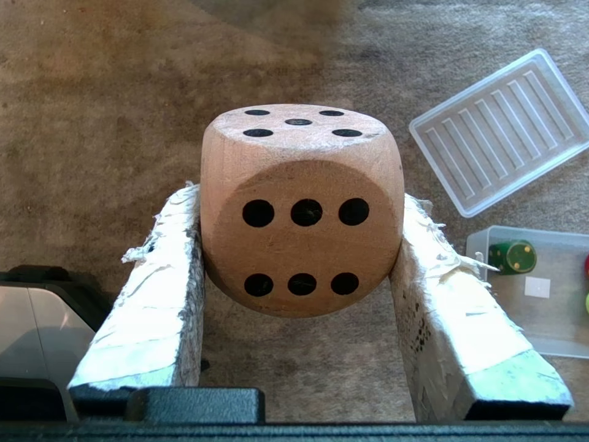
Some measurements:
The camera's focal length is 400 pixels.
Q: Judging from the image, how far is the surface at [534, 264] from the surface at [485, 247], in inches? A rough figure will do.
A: I get 3 inches.
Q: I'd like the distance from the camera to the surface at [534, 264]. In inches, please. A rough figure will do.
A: Approximately 25 inches.
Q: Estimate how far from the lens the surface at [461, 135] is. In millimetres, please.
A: About 689 millimetres.
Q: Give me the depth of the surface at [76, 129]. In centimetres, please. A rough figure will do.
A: Approximately 64 centimetres.
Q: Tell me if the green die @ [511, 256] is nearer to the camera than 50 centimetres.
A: no
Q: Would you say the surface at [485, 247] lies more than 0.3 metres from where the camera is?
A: yes
